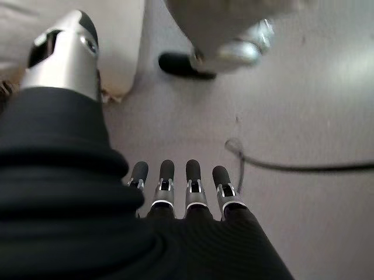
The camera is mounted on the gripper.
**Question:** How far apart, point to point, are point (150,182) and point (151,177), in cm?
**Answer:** 1.5 centimetres or so.

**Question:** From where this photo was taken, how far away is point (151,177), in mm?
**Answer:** Looks like 568 millimetres.

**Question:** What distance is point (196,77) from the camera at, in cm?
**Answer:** 52.0 centimetres.

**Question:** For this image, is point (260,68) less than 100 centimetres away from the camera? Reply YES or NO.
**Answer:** YES

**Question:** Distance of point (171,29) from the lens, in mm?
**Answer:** Depth: 494 millimetres.

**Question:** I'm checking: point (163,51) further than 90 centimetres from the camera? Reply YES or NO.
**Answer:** NO

